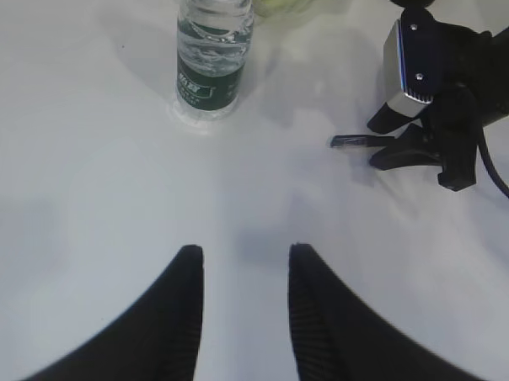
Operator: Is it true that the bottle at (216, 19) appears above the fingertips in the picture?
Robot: Yep
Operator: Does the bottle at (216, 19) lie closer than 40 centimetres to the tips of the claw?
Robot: Yep
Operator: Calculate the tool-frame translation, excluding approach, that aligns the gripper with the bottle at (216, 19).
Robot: Left by 2.0 centimetres, up by 6.4 centimetres
